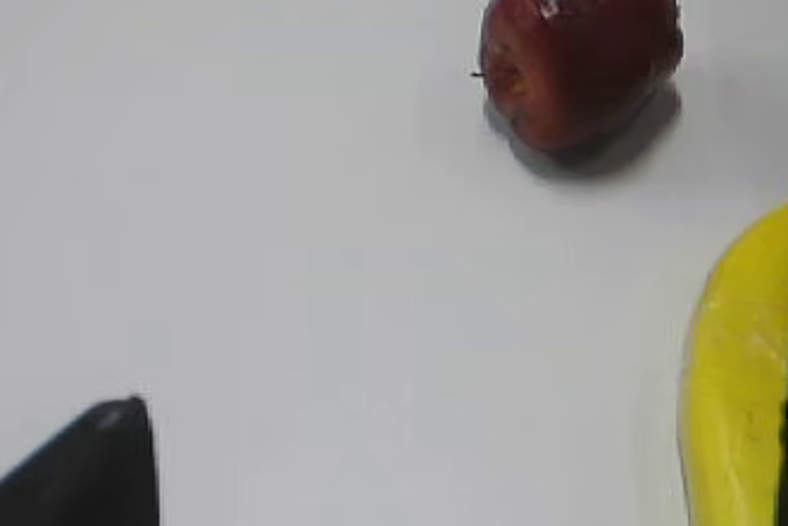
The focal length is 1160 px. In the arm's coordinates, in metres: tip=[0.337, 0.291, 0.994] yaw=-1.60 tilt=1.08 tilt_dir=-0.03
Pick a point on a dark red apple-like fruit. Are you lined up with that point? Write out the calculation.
Dark red apple-like fruit: pixel (577, 36)
Going straight down, the gripper lands: below the picture
Gap right in the picture: about 0.048 m
Gap up in the picture: about 0.285 m
Picture right, in the arm's axes = (cos(yaw), sin(yaw)) = (cos(-1.60), sin(-1.60)) = (-0.029, -1.000)
Picture up, in the arm's axes = (-sin(yaw), cos(yaw)) = (1.000, -0.029)
Move = gap right * picture right + gap up * picture up = 0.048 * (-0.029, -1.000) + 0.285 * (1.000, -0.029) = (0.284, -0.056) m
Target = tip + move = (0.337, 0.291) + (0.284, -0.056) = (0.621, 0.235) m
Length of the move = sqrt(0.284^2 + (-0.056)^2) = 0.289 m
Lined up (within 0.02 m)? 0.289 >= 0.02, so no
